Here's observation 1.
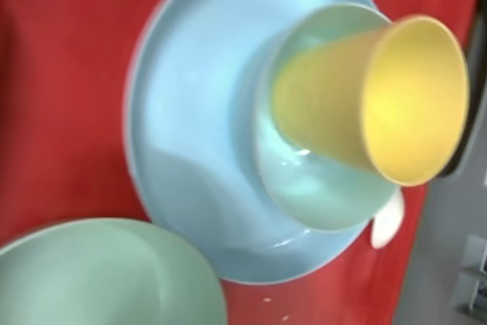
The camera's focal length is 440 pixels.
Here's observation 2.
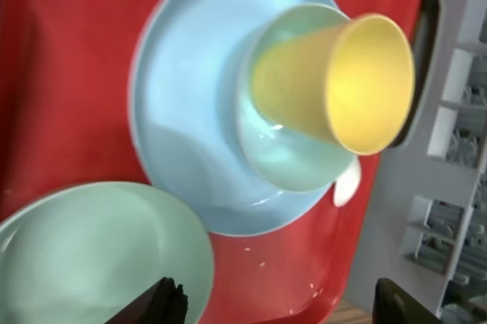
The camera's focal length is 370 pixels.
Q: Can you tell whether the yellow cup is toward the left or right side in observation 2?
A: Right.
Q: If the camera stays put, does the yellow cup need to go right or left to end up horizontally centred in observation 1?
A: Left.
